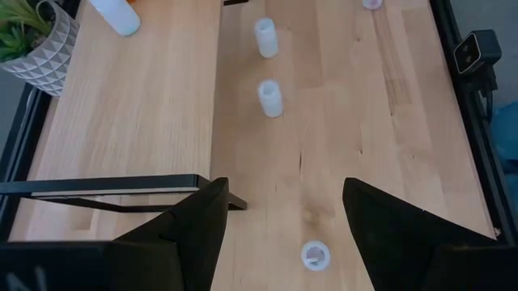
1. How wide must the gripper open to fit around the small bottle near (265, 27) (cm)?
From the image, the width of the small bottle near (265, 27) is estimated at 3.2 cm.
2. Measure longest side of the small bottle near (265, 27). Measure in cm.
Tip to tip, the small bottle near (265, 27) measures about 6.4 cm.
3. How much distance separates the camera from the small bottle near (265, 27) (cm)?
The distance between the lens and the small bottle near (265, 27) is 40.4 cm.
